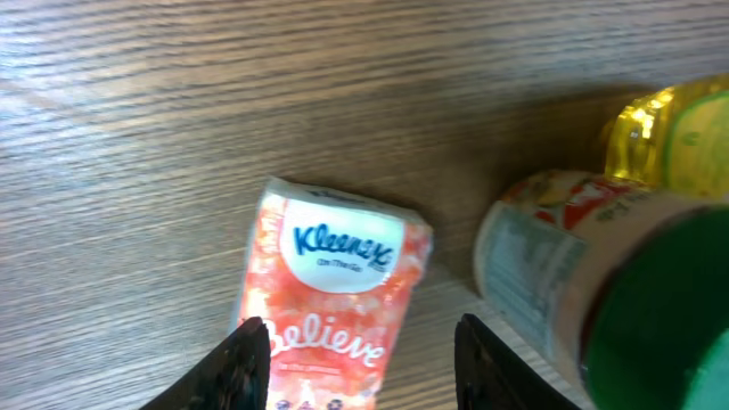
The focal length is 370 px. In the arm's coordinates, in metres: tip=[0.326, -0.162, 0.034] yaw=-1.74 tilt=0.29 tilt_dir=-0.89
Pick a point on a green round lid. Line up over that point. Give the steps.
Green round lid: pixel (656, 347)
Spot straight below the gripper: (346, 287)
Gap right in the image ≈ 0.056 m
Gap up in the image ≈ 0.011 m (as if seen from straight overhead; perspective puts the point's pixel below the landing spot)
Image right, in the arm's axes = (cos(yaw), sin(yaw)) = (cos(-1.74), sin(-1.74)) = (-0.168, -0.986)
Image up, in the arm's axes = (-sin(yaw), cos(yaw)) = (0.986, -0.168)
Move = gap right * image right + gap up * image up = 0.056 * (-0.168, -0.986) + 0.011 * (0.986, -0.168) = (0.001, -0.057) m
New position = tip + move = (0.326, -0.162) + (0.001, -0.057) = (0.327, -0.219) m
Distance to move = sqrt(0.001^2 + (-0.057)^2) = 0.057 m
Lined up already (within 0.02 m)? 0.057 >= 0.02, so no
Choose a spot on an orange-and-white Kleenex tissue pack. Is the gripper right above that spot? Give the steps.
Orange-and-white Kleenex tissue pack: pixel (340, 245)
Spot straight below the gripper: (346, 287)
Gap right in the image ≈ -0.002 m
Gap up in the image ≈ 0.015 m
Image right, in the arm's axes = (cos(yaw), sin(yaw)) = (cos(-1.74), sin(-1.74)) = (-0.168, -0.986)
Image up, in the arm's axes = (-sin(yaw), cos(yaw)) = (0.986, -0.168)
Move = gap right * image right + gap up * image up = -0.002 * (-0.168, -0.986) + 0.015 * (0.986, -0.168) = (0.015, -0.001) m
New position = tip + move = (0.326, -0.162) + (0.015, -0.001) = (0.341, -0.163) m
Distance to move = sqrt(0.015^2 + (-0.001)^2) = 0.015 m
Lined up (within 0.02 m)? 0.015 < 0.02, so yes
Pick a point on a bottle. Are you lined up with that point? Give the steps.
Bottle: pixel (600, 261)
Spot straight below the gripper: (346, 287)
Gap right in the image ≈ 0.058 m
Gap up in the image ≈ 0.021 m
Image right, in the arm's axes = (cos(yaw), sin(yaw)) = (cos(-1.74), sin(-1.74)) = (-0.168, -0.986)
Image up, in the arm's axes = (-sin(yaw), cos(yaw)) = (0.986, -0.168)
Move = gap right * image right + gap up * image up = 0.058 * (-0.168, -0.986) + 0.021 * (0.986, -0.168) = (0.011, -0.061) m
New position = tip + move = (0.326, -0.162) + (0.011, -0.061) = (0.337, -0.223) m
Distance to move = sqrt(0.011^2 + (-0.061)^2) = 0.062 m
Lined up (within 0.02 m)? 0.062 >= 0.02, so no
